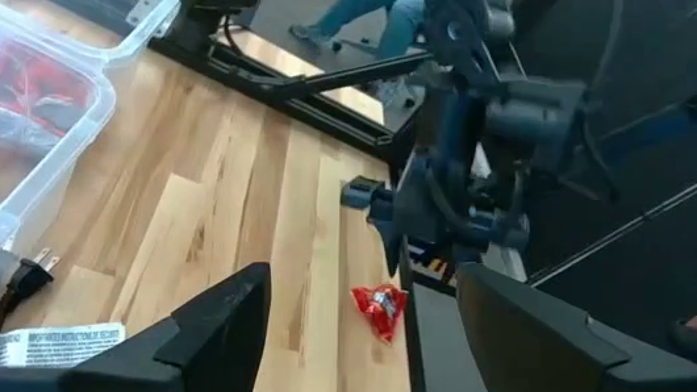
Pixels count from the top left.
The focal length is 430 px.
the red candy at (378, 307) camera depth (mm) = 498
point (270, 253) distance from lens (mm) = 476
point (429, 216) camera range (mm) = 389
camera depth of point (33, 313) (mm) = 312
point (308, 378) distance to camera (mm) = 405
